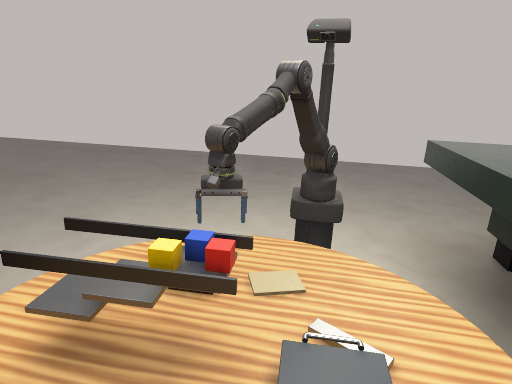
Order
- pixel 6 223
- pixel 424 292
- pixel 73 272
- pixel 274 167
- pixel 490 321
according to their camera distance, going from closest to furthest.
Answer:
pixel 73 272 < pixel 424 292 < pixel 490 321 < pixel 6 223 < pixel 274 167

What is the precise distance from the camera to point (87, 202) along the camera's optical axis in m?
3.771

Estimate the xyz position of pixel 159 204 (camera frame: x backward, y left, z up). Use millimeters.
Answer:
(-3805, 1062, -138)

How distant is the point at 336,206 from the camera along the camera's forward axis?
4.682ft

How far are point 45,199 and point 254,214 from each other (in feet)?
7.591

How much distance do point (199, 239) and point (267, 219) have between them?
2.860 metres

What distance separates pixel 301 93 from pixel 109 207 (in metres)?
3.074

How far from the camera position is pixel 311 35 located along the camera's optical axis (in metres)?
1.434

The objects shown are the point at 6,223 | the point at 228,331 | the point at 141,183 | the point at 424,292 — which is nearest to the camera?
the point at 228,331

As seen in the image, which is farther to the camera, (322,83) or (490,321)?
(490,321)

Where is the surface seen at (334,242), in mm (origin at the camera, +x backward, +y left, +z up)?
(-3057, -694, -447)

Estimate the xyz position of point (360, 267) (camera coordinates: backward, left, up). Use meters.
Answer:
(-1.135, -0.343, -0.248)

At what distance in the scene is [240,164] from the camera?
5.862 meters

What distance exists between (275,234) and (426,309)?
2.257 metres

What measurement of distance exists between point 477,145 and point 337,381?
223.5 cm

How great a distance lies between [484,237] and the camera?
3.304 metres

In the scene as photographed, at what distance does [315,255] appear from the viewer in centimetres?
120.3

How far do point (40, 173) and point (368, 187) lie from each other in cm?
456.8

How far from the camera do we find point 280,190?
14.782ft

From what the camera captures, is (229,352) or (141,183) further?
(141,183)

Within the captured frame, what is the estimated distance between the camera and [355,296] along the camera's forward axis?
975 mm

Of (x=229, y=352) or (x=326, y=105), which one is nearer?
(x=229, y=352)

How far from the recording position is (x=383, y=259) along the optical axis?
2789mm
